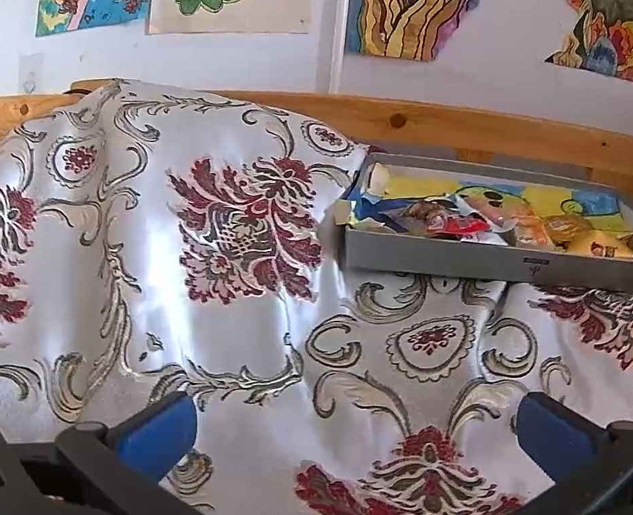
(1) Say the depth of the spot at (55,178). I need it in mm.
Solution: 403 mm.
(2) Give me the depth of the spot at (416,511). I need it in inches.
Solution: The spot at (416,511) sits about 9.8 in away.
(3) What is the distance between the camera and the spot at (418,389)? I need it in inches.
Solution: Its depth is about 12.8 in.
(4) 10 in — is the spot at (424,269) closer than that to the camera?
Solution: no
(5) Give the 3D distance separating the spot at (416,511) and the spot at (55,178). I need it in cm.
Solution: It comes to 39.0 cm.
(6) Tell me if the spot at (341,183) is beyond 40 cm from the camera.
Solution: yes
